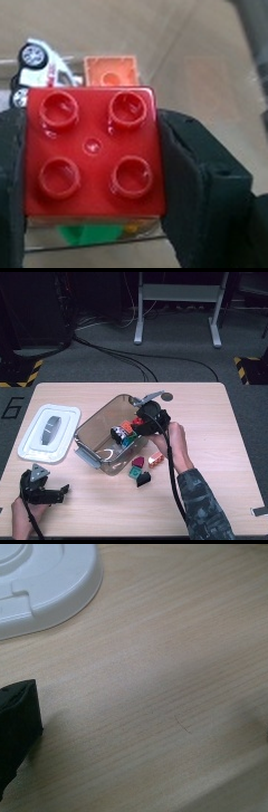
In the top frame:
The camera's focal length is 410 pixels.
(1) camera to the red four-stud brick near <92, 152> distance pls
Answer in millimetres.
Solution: About 97 millimetres.
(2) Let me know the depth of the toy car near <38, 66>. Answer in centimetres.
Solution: About 22 centimetres.
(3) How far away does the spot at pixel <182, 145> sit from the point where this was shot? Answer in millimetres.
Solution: About 89 millimetres.
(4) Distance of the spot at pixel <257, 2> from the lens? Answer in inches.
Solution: About 7 inches.
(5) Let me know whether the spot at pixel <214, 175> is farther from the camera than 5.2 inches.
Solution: No.
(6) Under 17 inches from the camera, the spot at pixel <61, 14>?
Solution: Yes.
